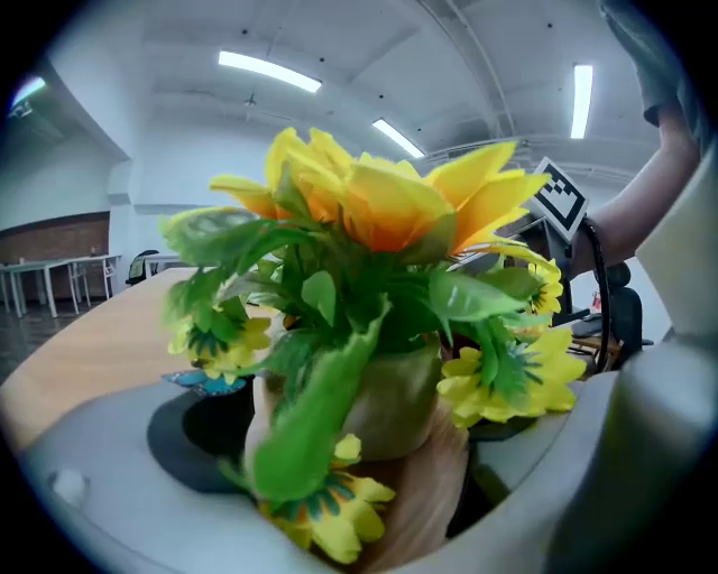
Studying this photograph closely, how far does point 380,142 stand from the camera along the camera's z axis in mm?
2955

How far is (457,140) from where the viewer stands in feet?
8.333

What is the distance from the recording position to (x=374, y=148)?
3131 mm

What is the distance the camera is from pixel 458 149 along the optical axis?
2338 mm

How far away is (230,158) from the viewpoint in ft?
6.350

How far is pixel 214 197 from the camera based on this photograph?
78.15 inches
